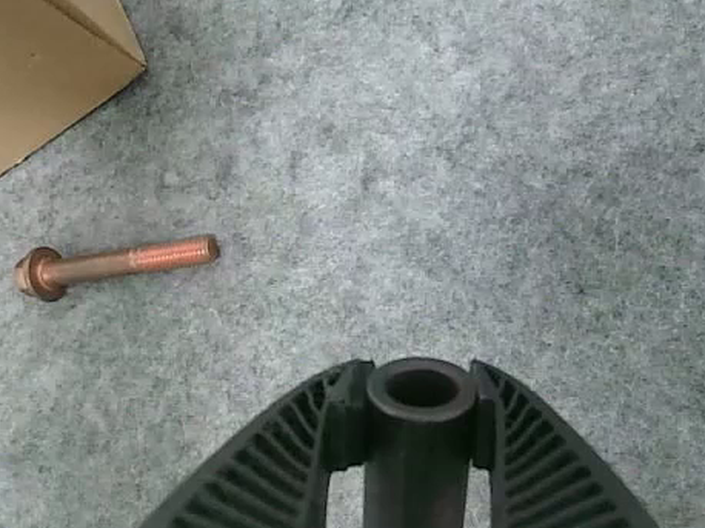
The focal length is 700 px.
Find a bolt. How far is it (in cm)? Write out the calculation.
Pixel: (113, 265)
Edges: (16, 276), (211, 262)
Span in pixels = sqrt((211 - 16)**2 + (276 - 262)**2) = 196 px
True span ~ 7.3 cm
Depth = focal length * true span / span in pixels = 700 * 7.3 / 196 = 26.1 cm
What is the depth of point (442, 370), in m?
0.129
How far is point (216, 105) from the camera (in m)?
0.266
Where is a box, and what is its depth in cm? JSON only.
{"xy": [22, 22], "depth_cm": 23.0}
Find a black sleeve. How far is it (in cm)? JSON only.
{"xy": [413, 461], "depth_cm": 11.8}
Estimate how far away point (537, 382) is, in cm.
21.0
